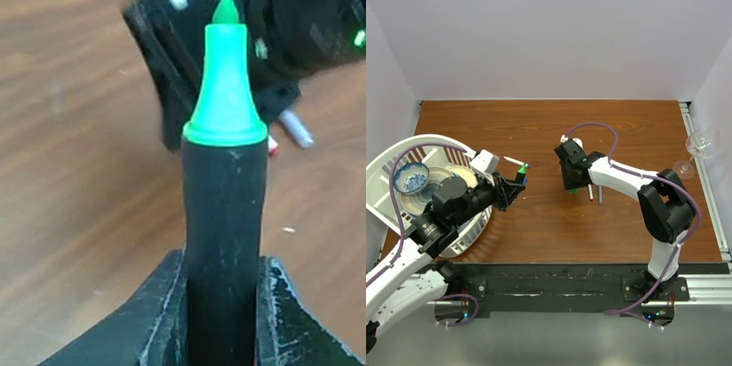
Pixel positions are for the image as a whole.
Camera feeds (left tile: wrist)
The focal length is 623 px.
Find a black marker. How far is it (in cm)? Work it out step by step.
Pixel: (223, 240)
Endpoints: (187, 240), (260, 240)
Size in pixels = 260 - 187 = 73 px
True size ≈ 1.4 cm
Distance = focal length × true size / size in pixels = 623 × 1.4 / 73 = 11.9 cm
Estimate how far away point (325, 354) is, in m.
0.088
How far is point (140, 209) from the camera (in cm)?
42.8
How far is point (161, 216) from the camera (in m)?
0.431
